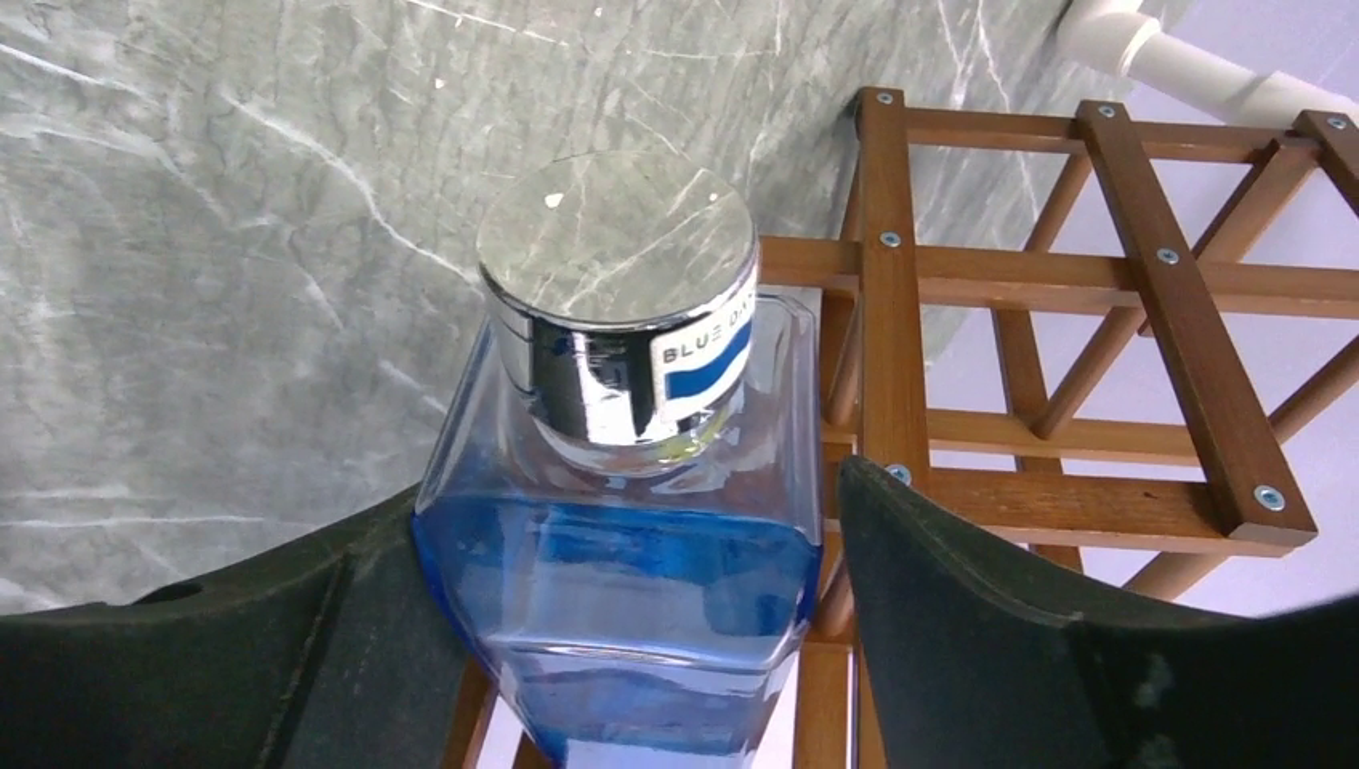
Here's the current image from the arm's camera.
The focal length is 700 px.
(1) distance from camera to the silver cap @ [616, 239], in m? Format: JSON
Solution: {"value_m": 0.079}
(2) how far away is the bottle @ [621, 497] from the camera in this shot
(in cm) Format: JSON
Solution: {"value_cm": 9.6}
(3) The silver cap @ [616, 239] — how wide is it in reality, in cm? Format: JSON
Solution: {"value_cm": 2.9}
